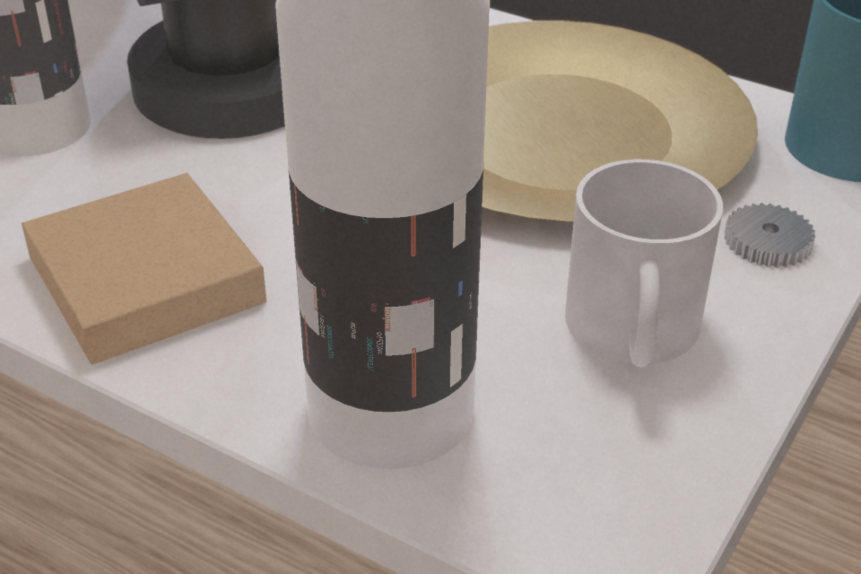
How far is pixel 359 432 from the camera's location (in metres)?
0.615

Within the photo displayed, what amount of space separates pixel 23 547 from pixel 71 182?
2.994ft

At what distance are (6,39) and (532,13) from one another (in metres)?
1.244

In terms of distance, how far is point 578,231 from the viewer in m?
0.667

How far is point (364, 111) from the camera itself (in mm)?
498

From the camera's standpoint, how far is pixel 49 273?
2.321 feet

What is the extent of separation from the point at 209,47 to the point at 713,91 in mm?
353

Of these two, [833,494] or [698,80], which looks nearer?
[698,80]

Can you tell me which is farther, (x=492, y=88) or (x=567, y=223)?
(x=492, y=88)

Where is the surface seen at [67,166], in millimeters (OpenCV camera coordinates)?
(-242, -81, 837)

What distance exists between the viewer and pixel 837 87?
2.612 feet

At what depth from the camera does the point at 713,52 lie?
180.2 cm

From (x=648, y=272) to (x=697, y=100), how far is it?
293mm

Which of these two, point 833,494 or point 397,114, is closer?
point 397,114

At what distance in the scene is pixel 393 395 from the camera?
1.953 feet

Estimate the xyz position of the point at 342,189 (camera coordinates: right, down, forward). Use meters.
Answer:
(-0.037, -0.041, 0.525)

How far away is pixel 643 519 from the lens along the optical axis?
60.3cm

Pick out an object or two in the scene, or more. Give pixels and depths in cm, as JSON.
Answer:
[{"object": "mug", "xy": [641, 264], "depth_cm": 64.3}, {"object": "gear", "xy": [769, 235], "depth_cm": 76.5}]
